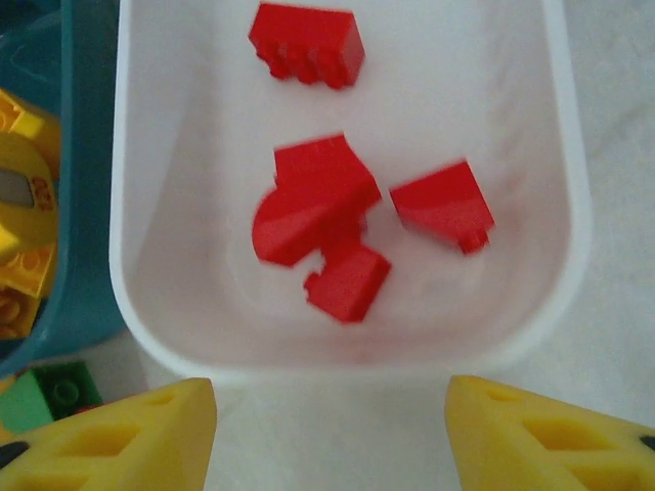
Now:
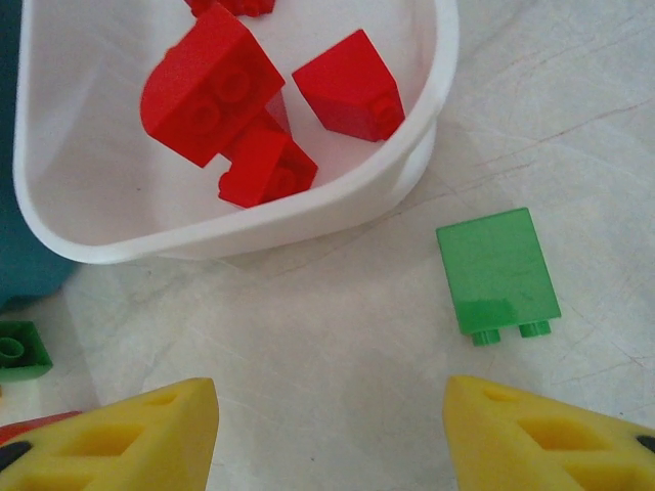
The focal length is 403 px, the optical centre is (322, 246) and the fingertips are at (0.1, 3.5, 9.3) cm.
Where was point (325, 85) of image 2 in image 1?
[423, 210]
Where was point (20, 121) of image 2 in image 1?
[116, 219]
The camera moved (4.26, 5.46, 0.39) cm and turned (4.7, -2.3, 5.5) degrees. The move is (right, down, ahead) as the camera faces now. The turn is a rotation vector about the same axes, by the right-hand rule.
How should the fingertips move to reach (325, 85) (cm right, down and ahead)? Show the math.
Same point in image 1: (423, 210)
Lens distortion: small
Corrected for the turn = (423, 210) rotated by (-4.7, 2.3, -5.5) degrees = (437, 233)
Disparity in y = 233 − 85 = 148 px
Pixels from centre = 233 − 246 = -13 px
Depth = (focal length × move down − pixels from centre × move ahead) ÷ disparity = (403 × 5.46 − (-13) × 0.39) ÷ 148 = (2200.38 − (-5.07)) ÷ 148 = 2205.45 ÷ 148 = 14.9 cm
Right of the camera = (x − centre x) × depth ÷ focal length = (325 − 322) × 14.9 ÷ 403 = 0.1 cm
Down from the camera = (y − centre y) × depth ÷ focal length = (85 − 246) × 14.9 ÷ 403 = -6.0 cm
From the fingertips = (right, down, depth) − fingertips = (0.1, -6.0, 14.9) − (0.1, 3.5, 9.3) = (0.0, -9.5, 5.6) cm
Is that point where the fingertips would close? no
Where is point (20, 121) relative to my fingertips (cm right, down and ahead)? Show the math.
Same point in image 1: (116, 219)
Lens distortion: small
Corrected for the turn = (116, 219) rotated by (-4.7, 2.3, -5.5) degrees = (136, 271)
Disparity in y = 271 − 121 = 150 px
Pixels from centre = 271 − 246 = 25 px
Depth = (focal length × move down − pixels from centre × move ahead) ÷ disparity = (403 × 5.46 − 25 × 0.39) ÷ 150 = (2200.38 − 9.75) ÷ 150 = 2190.63 ÷ 150 = 14.6 cm
Right of the camera ≈ -11.1 cm
Down from the camera ≈ -4.6 cm
From the fingertips = (right, down, depth) − fingertips = (-11.1, -4.6, 14.6) − (0.1, 3.5, 9.3) = (-11.2, -8.1, 5.3) cm
Is that point where the fingertips would close? no
